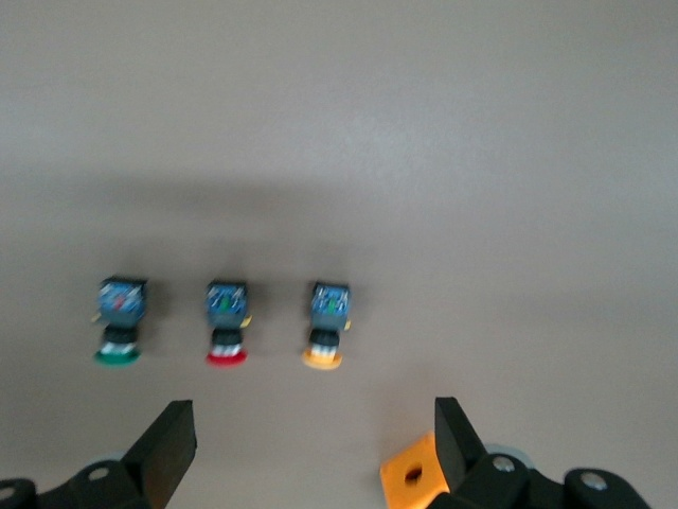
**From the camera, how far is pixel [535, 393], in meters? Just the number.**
0.450

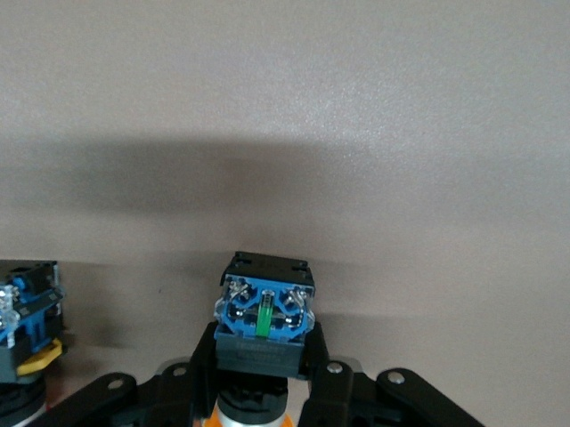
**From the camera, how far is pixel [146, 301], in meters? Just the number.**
0.155

